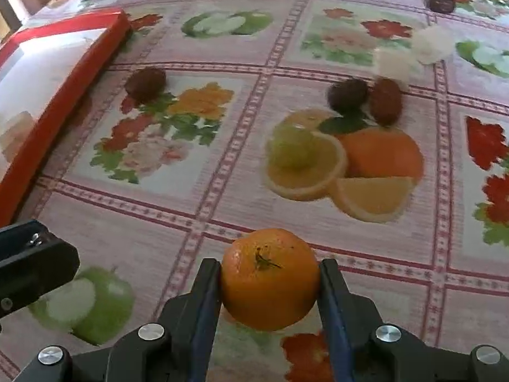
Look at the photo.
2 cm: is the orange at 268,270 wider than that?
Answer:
yes
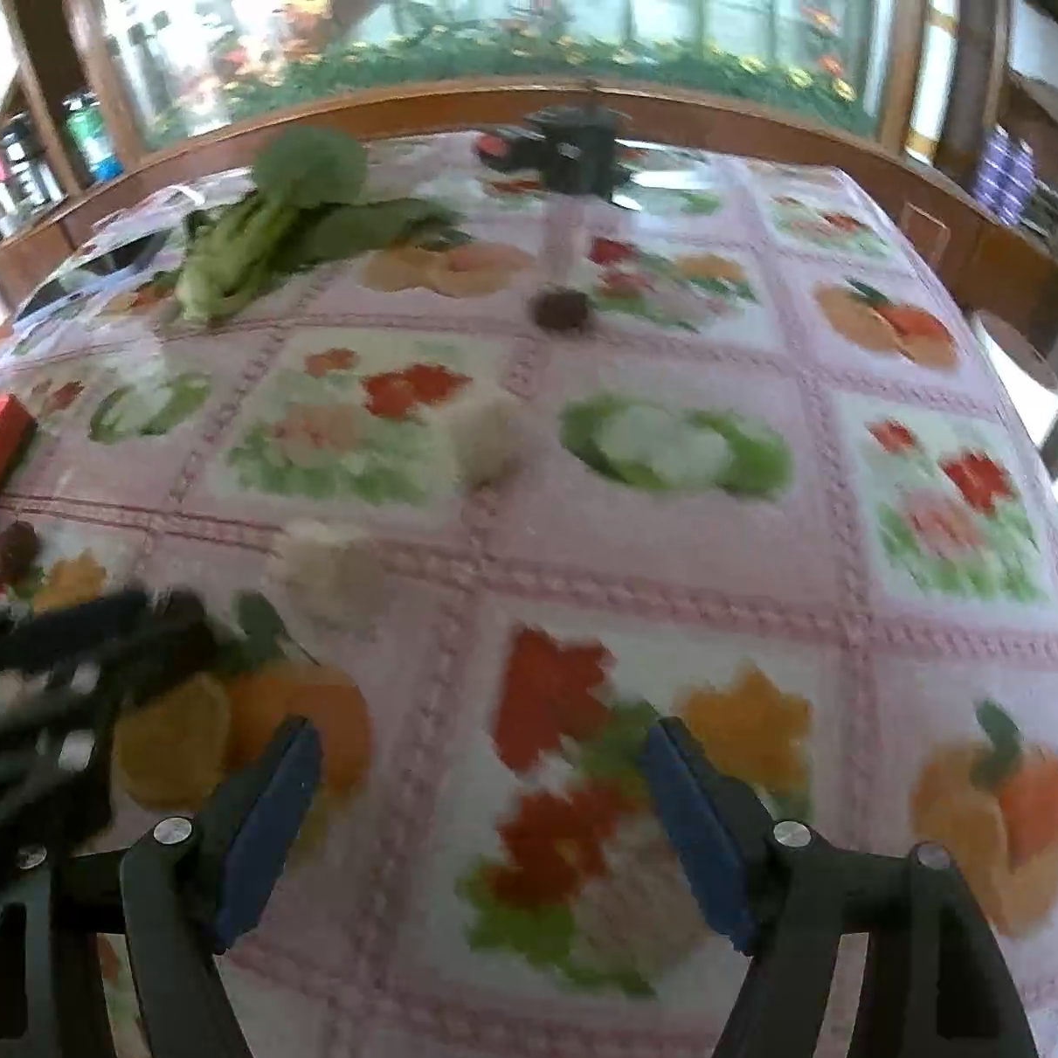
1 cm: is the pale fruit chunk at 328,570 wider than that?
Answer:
yes
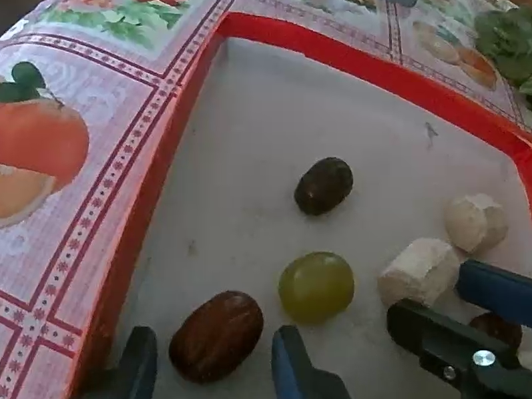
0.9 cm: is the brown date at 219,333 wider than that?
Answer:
yes
